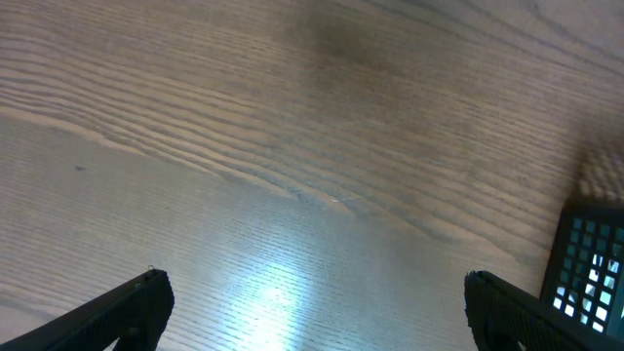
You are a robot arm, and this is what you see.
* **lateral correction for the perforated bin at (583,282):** Right
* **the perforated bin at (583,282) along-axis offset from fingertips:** 13 cm
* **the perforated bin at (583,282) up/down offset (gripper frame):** Down by 13 cm
